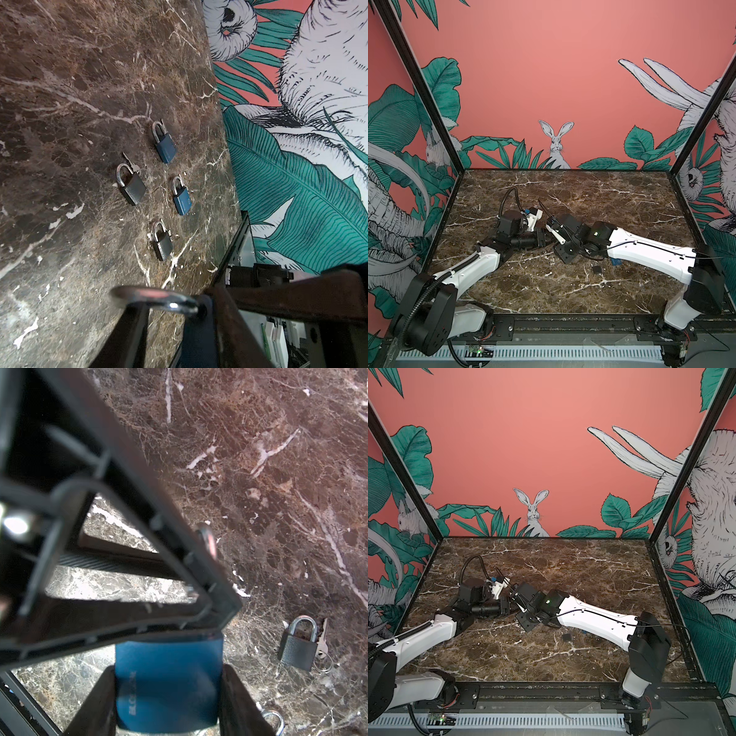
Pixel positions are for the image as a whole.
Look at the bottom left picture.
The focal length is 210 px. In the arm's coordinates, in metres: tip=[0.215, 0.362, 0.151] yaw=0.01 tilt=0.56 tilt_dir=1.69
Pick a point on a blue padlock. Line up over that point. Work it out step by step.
Blue padlock: pixel (166, 689)
Going straight down, the gripper lands at: (163, 676)
Error right in the image ≈ 0.003 m
Error up in the image ≈ 0.002 m
Image right, in the arm's axes = (cos(yaw), sin(yaw)) = (cos(0.01), sin(0.01)) = (1.000, 0.010)
Image up, in the arm's axes = (-sin(yaw), cos(yaw)) = (-0.010, 1.000)
Move = error right · image right + error up · image up = 0.003 · (1.000, 0.010) + 0.002 · (-0.010, 1.000) = (0.003, 0.002) m
Target = tip + move = (0.215, 0.362) + (0.003, 0.002) = (0.218, 0.364) m
Length of the move = √(0.003² + 0.002²) = 0.004 m
Already lined up (within 0.02 m)? 0.004 < 0.02, so yes
